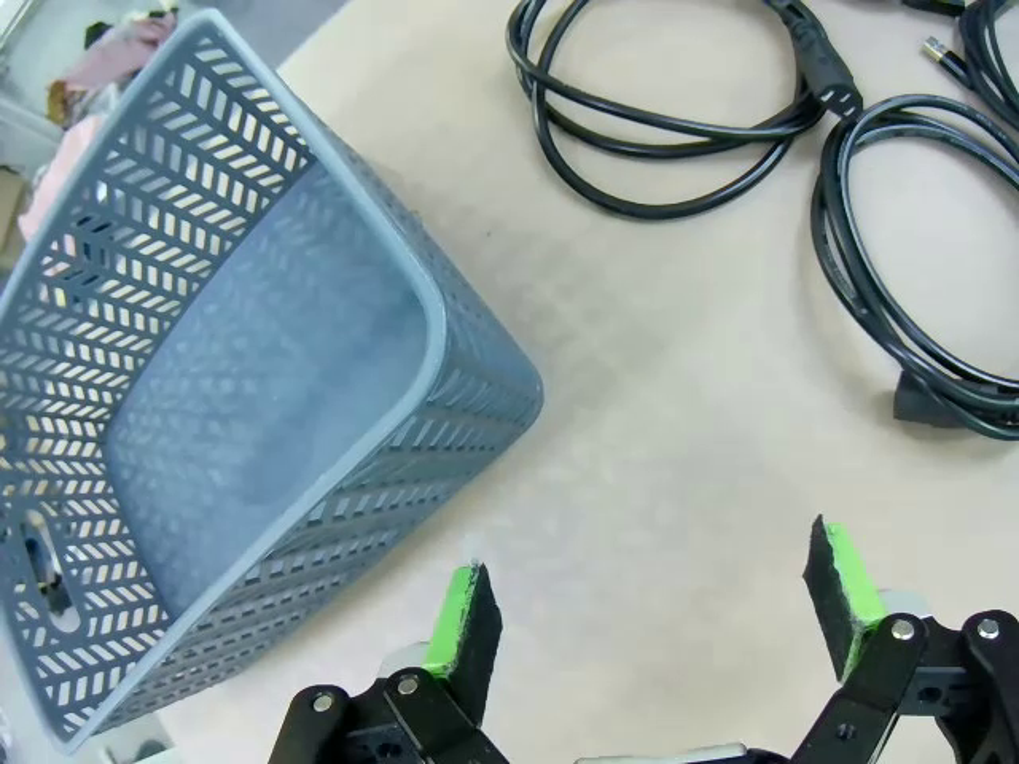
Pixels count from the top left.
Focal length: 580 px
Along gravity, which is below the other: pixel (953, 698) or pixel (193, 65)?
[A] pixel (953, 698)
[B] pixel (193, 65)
B
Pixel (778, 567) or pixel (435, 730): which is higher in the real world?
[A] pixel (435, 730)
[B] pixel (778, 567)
A
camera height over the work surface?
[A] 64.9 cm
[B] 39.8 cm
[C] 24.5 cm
C
